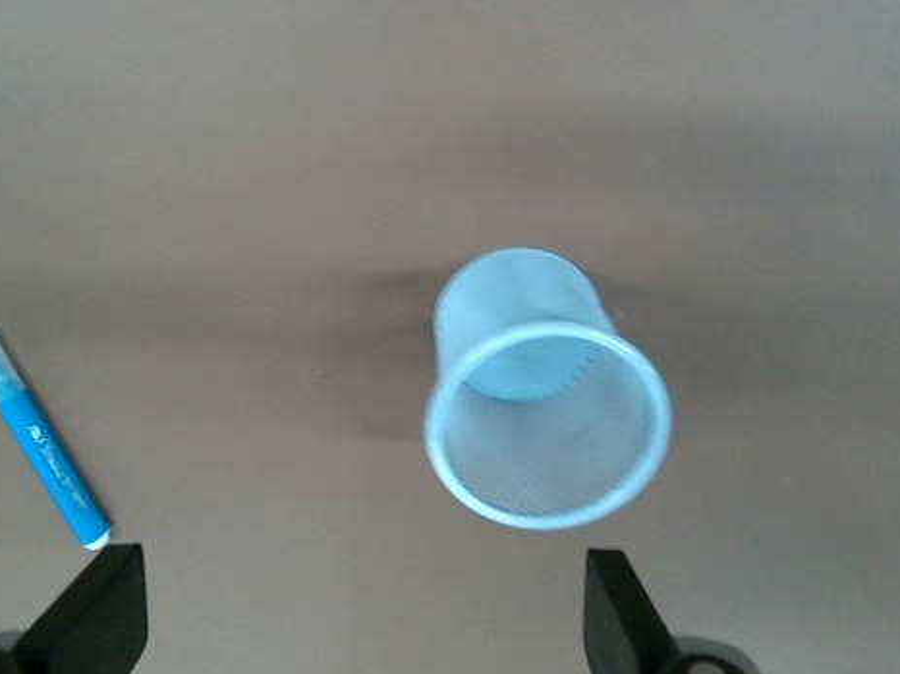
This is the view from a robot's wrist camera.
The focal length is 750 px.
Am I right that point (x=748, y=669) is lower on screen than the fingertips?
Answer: yes
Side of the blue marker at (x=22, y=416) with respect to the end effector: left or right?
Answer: left
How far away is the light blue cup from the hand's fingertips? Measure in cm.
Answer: 20.6
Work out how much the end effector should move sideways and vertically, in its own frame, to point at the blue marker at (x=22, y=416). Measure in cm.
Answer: left: 19.1, down: 2.6
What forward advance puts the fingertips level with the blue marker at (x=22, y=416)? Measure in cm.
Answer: 21.3
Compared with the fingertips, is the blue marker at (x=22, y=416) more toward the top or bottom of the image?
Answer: top
